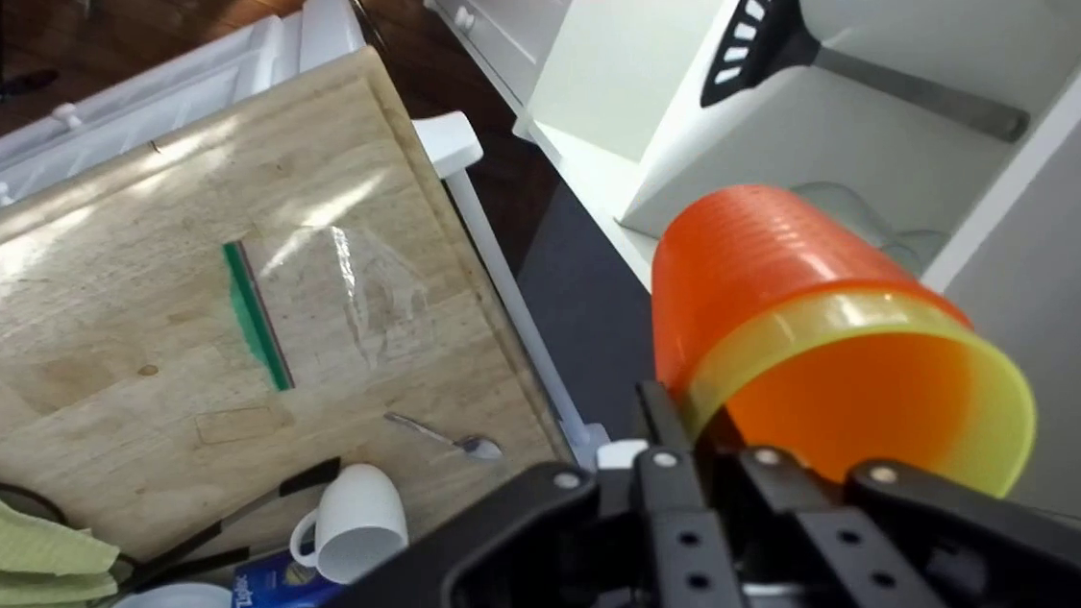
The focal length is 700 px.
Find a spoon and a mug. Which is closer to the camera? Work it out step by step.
Spoon: at (475, 445), depth ≈ 83.4 cm
Mug: at (361, 499), depth ≈ 74.5 cm
Comparison: 74.5 < 83.4
Closer: mug
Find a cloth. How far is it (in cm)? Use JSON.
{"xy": [14, 552], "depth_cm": 71.2}
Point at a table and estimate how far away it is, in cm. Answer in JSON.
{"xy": [102, 289], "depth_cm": 62.0}
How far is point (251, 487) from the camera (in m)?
0.784
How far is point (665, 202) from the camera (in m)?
0.494
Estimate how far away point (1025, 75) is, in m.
0.519
